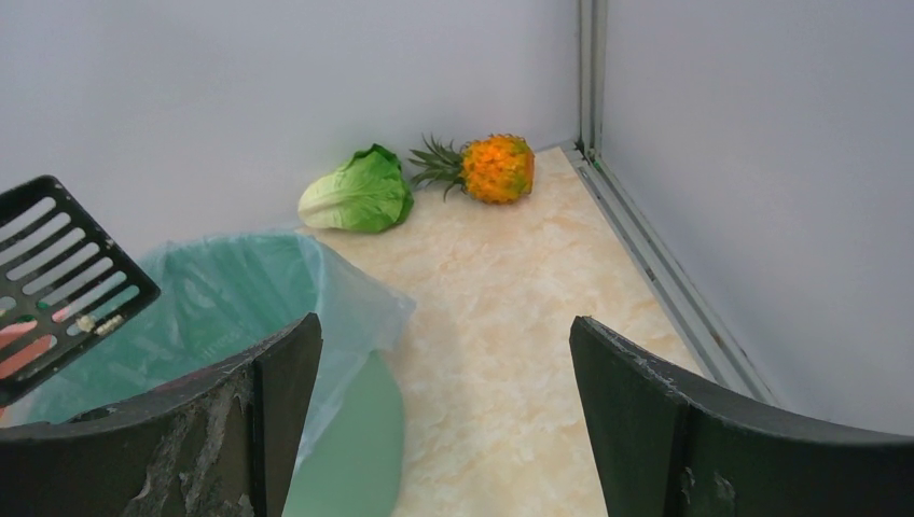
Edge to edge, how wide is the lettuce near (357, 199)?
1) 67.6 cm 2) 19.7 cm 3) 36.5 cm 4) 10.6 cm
4
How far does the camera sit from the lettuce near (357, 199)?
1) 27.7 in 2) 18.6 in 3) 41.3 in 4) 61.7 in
1
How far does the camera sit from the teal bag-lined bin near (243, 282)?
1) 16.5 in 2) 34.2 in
1
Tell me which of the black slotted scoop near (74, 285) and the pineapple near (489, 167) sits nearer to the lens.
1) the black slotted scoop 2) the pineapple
1
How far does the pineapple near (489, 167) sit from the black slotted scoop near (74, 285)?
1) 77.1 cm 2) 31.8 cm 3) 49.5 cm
3
